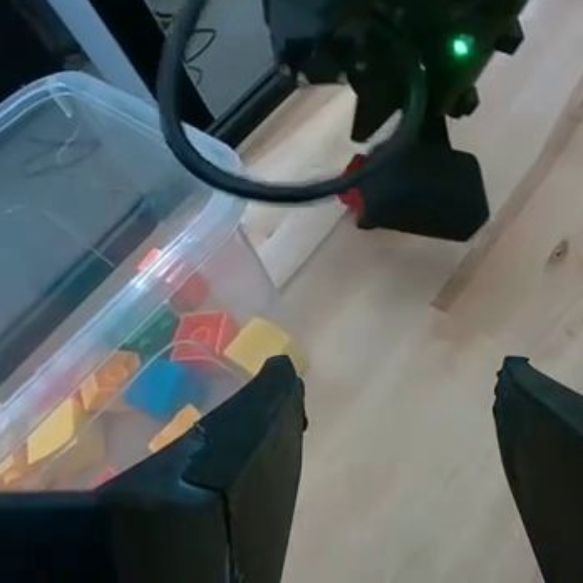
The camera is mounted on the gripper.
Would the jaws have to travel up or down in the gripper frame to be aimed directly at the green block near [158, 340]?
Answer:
down
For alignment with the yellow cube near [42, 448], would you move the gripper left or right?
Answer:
left
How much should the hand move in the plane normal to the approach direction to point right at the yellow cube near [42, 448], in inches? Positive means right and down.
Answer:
(-5.3, 3.2)
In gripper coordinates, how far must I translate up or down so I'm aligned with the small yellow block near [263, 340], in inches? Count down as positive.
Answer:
3.1
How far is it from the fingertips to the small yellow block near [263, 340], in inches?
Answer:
8.2
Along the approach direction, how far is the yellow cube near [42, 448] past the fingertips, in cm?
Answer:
8.5
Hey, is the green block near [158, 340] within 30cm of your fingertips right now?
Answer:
Yes
